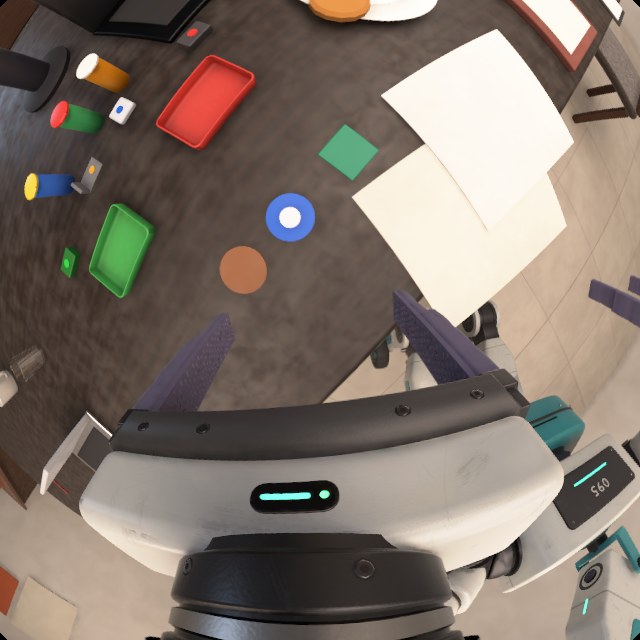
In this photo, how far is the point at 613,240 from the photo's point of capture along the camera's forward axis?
3.462ft

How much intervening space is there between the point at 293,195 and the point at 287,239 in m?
0.061

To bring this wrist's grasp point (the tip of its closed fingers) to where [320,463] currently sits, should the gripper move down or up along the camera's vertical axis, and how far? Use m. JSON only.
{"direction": "down", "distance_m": 0.036}

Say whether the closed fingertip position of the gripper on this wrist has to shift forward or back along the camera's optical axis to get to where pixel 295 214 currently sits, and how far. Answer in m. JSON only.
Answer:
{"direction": "forward", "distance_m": 0.128}

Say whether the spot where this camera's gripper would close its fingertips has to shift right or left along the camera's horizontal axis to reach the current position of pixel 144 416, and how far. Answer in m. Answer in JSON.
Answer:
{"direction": "left", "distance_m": 0.055}

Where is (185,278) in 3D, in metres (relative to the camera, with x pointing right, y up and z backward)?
(-0.205, 0.063, -0.374)

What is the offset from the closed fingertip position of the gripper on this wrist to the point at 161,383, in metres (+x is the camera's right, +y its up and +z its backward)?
(-0.072, -0.035, 0.093)

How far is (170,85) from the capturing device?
0.822 feet

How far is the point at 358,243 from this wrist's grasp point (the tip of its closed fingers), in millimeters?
196

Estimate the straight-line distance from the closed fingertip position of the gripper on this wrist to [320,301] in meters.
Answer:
0.189

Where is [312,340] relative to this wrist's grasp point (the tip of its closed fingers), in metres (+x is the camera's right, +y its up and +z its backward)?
(-0.005, -0.035, -0.212)

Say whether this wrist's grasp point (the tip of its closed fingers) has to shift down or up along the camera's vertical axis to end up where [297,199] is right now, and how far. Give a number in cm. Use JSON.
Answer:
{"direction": "up", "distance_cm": 15.6}

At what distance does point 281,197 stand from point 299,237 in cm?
6.0

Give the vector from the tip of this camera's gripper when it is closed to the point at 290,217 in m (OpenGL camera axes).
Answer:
(-0.032, 0.132, -0.130)

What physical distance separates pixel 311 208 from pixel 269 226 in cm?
6.1

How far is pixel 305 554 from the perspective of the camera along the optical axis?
0.100 ft

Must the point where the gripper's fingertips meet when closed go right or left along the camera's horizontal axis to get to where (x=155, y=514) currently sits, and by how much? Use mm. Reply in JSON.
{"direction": "left", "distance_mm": 31}

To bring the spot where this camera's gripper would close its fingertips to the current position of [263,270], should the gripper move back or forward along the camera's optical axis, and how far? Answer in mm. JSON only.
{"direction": "forward", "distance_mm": 163}

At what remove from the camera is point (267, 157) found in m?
0.312

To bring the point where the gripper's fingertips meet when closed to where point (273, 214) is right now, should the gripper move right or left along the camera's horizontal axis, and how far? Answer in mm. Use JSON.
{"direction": "left", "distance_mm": 55}
